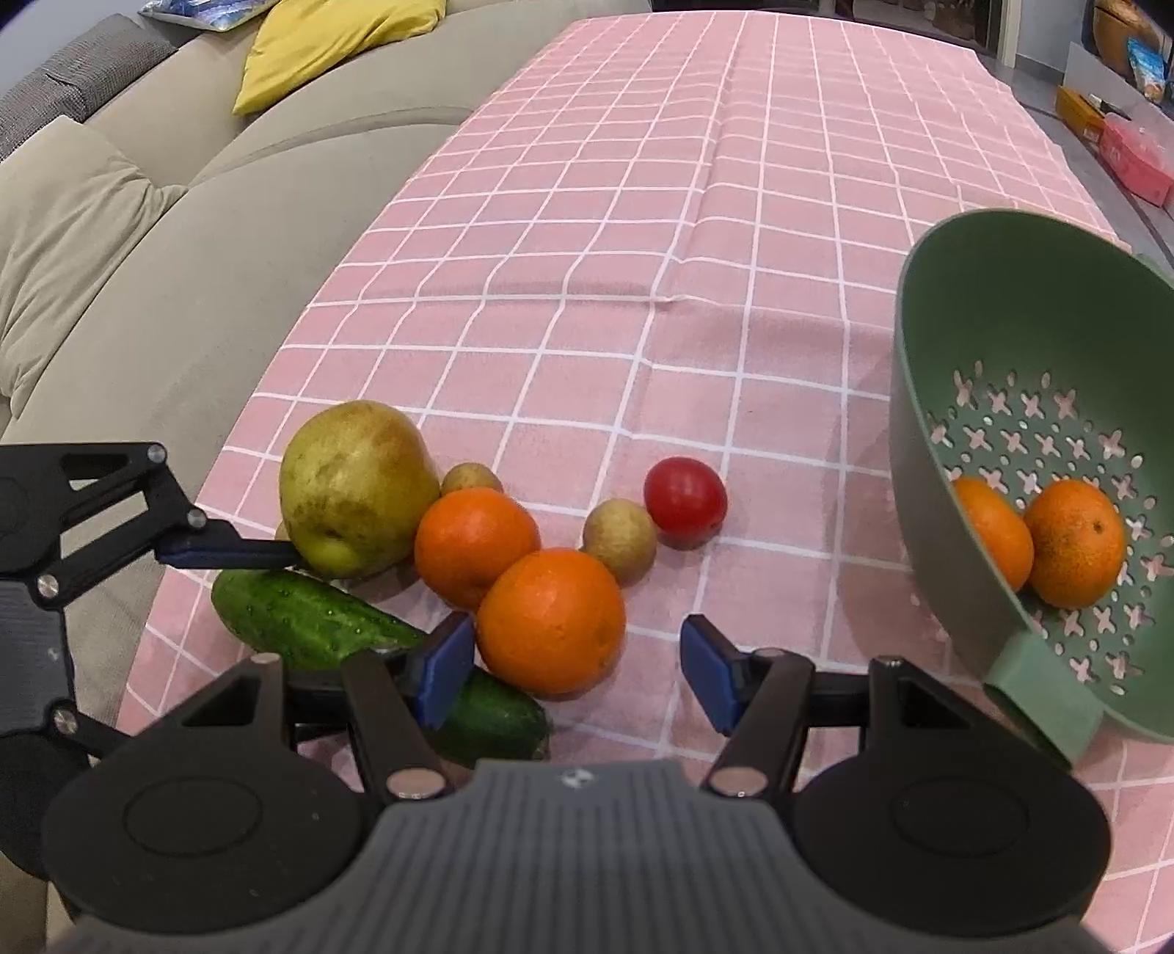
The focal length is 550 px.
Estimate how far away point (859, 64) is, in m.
0.403
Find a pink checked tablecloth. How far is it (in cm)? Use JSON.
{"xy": [624, 243], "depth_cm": 28.6}
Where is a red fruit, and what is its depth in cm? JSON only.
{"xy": [687, 500], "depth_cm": 18.2}
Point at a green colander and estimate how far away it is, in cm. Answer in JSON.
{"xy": [947, 309], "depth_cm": 16.6}
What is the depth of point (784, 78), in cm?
38.9
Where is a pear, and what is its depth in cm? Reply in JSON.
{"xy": [351, 485], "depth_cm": 16.8}
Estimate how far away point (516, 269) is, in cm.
29.1
